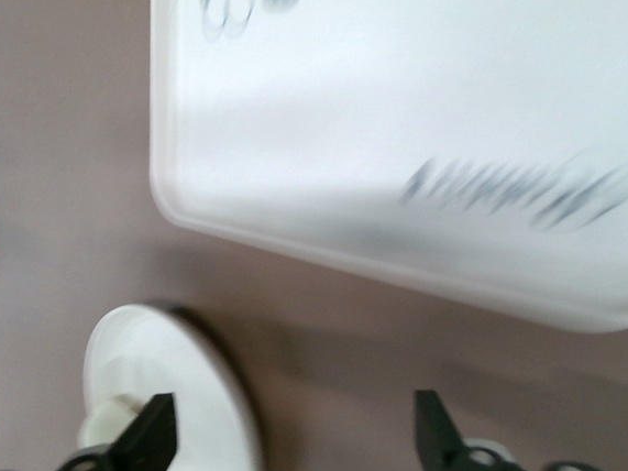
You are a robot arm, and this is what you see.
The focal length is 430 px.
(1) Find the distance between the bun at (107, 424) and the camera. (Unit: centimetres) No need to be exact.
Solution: 34
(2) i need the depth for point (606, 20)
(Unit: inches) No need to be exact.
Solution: 6
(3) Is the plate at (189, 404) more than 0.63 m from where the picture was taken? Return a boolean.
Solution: false
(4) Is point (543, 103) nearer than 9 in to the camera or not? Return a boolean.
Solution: true
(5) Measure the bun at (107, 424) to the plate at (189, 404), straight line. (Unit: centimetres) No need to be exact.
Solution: 10
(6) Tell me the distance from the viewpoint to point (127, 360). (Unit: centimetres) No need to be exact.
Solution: 34
